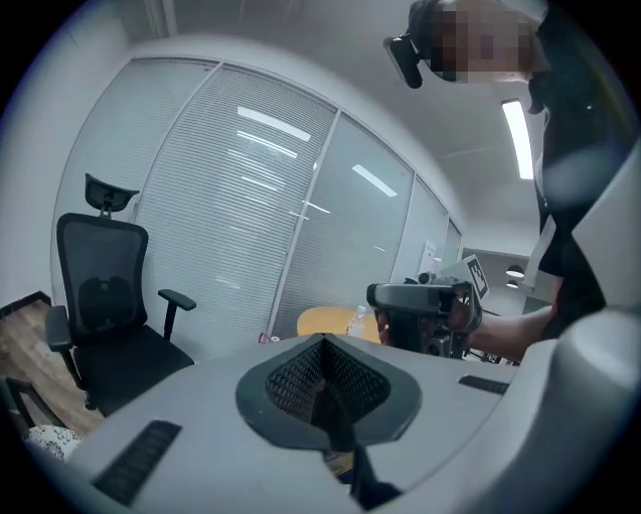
<question>Need depth of pixel (x=390, y=279) from the camera. I need it in feet. Roughly is fine.</question>
<answer>5 ft</answer>
<question>Any idea how far pixel (x=385, y=242) is from pixel (x=394, y=180) in feet? Roughly is fine.</question>
<answer>2 ft</answer>
<question>Estimate how far from the lens pixel (x=298, y=258) is. I need it in feet. Roughly is fine.</question>
<answer>4 ft</answer>
<question>How far is it from pixel (x=291, y=213) over to pixel (x=380, y=140) in feet? Roughly is fine.</question>
<answer>4 ft</answer>
<question>Estimate how far from the lens pixel (x=380, y=140) is. I need it in feet. Roughly is fine.</question>
<answer>4 ft</answer>
<question>Is pixel (x=354, y=270) at a shallower depth than pixel (x=291, y=213)?</question>
<answer>no</answer>
<question>Tell me the distance from the camera to pixel (x=385, y=242). I need it in feet. Roughly is fine.</question>
<answer>5 ft</answer>
<question>Tell me the distance from the viewpoint to pixel (x=394, y=180). I need it in feet. Roughly is fine.</question>
<answer>4 ft</answer>
